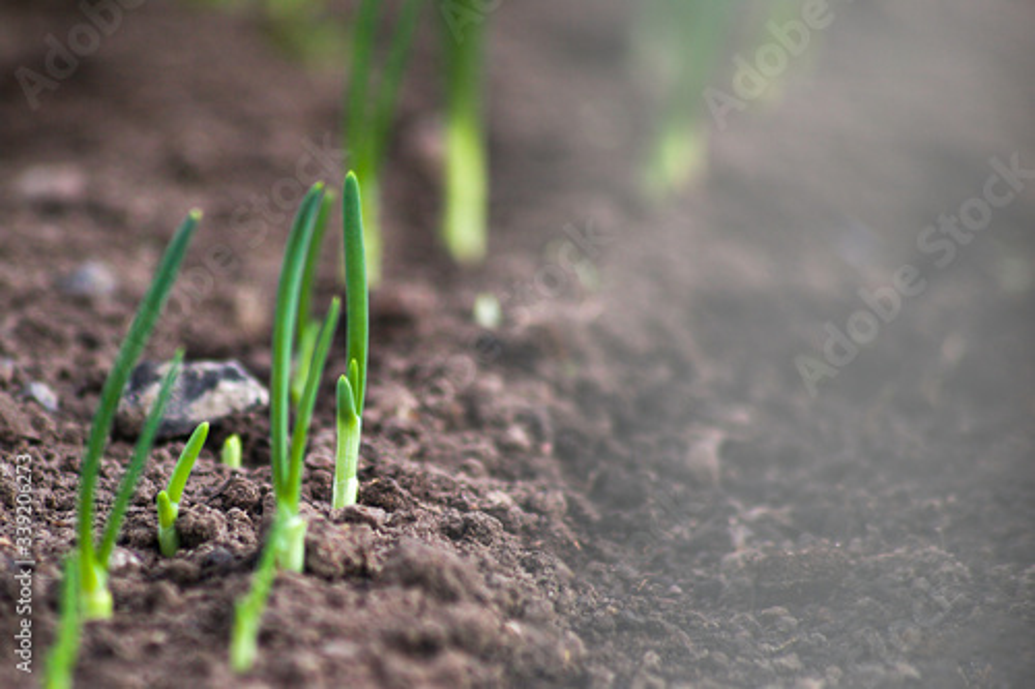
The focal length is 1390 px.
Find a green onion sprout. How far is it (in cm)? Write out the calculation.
Location: (104, 427)
Endpoints: (83, 613), (195, 212)
Apparent size = √((195 - 83)² + (613 - 212)²) = 416 px
Physical size ≈ 9.5 cm
Distance = focal length · physical size / apparent size = 1390 · 9.5 / 416 = 31.7 cm
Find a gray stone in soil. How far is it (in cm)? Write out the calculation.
Location: (189, 396)
Endpoints: (119, 406), (263, 387)
Apparent size = √((263 - 119)² + (406 - 387)²) = 145 px
Physical size ≈ 4.4 cm
Distance = focal length · physical size / apparent size = 1390 · 4.4 / 145 = 42.2 cm
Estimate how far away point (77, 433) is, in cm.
41.1
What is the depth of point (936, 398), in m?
0.49
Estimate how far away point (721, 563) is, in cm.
39.5
